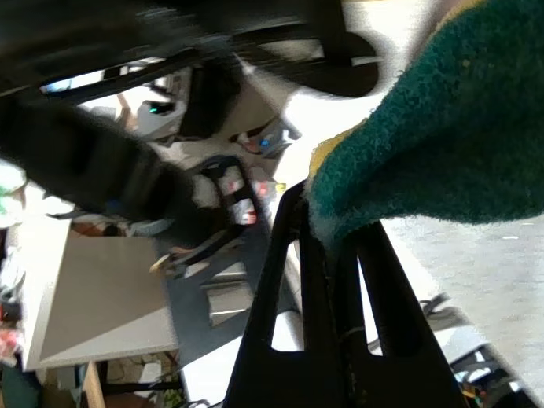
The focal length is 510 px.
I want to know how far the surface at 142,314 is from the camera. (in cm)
185.6 cm

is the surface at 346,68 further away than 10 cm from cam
yes

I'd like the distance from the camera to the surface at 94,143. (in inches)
17.1 in

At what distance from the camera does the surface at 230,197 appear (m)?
0.583 m

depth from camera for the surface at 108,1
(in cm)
16.6 cm

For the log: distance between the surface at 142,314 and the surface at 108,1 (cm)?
180.6 cm

